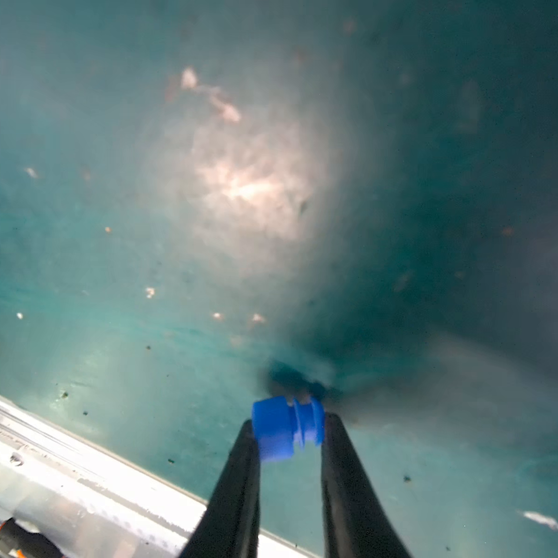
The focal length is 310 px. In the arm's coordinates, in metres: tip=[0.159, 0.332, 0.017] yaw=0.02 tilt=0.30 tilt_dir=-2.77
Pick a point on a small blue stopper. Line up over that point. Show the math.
Small blue stopper: at (284, 430)
Spot straight below the gripper: (285, 439)
Offset right in the picture: about 0.001 m
Offset up in the picture: about 0.012 m
Picture right, in the arm's axes = (cos(yaw), sin(yaw)) = (cos(0.02), sin(0.02)) = (1.000, 0.020)
Picture up, in the arm's axes = (-sin(yaw), cos(yaw)) = (-0.020, 1.000)
Move = offset right * picture right + offset up * picture up = 0.001 * (1.000, 0.020) + 0.012 * (-0.020, 1.000) = (0.001, 0.012) m
New position = tip + move = (0.159, 0.332) + (0.001, 0.012) = (0.160, 0.344) m
Distance to move = sqrt(0.001^2 + 0.012^2) = 0.012 m
Lined up to begin with (within 0.02 m)? 0.012 < 0.02, so yes
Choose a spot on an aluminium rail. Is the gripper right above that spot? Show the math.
Aluminium rail: at (89, 464)
Spot straight below the gripper: (285, 439)
Offset right in the picture: about -0.132 m
Offset up in the picture: about -0.115 m
Picture right, in the arm's axes = (cos(yaw), sin(yaw)) = (cos(0.02), sin(0.02)) = (1.000, 0.020)
Picture up, in the arm's axes = (-sin(yaw), cos(yaw)) = (-0.020, 1.000)
Move = offset right * picture right + offset up * picture up = -0.132 * (1.000, 0.020) + (-0.115) * (-0.020, 1.000) = (-0.130, -0.118) m
New position = tip + move = (0.159, 0.332) + (-0.130, -0.118) = (0.029, 0.214) m
Distance to move = sqrt((-0.130)^2 + (-0.118)^2) = 0.176 m
Lined up (within 0.02 m)? 0.176 >= 0.02, so no
